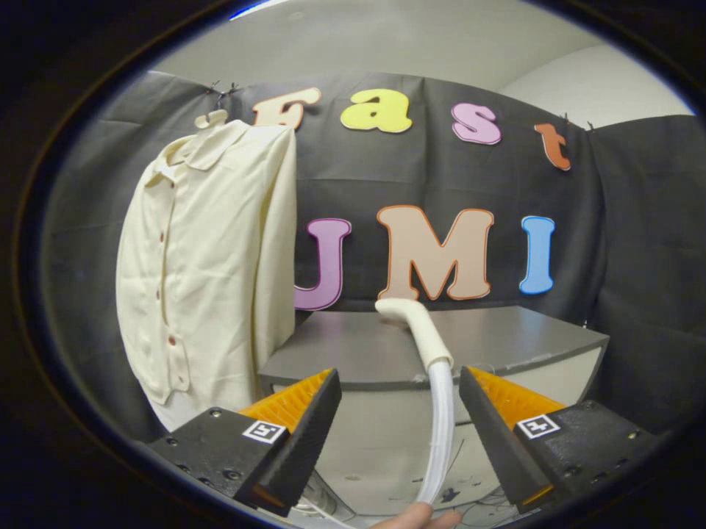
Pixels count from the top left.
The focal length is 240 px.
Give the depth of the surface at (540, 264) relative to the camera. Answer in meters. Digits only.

0.639

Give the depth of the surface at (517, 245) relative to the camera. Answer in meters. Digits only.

0.639

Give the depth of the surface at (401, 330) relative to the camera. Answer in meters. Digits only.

0.398

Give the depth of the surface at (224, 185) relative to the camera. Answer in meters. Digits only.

0.296

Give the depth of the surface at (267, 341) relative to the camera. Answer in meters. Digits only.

0.304

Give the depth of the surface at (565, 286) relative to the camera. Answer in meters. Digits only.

0.627

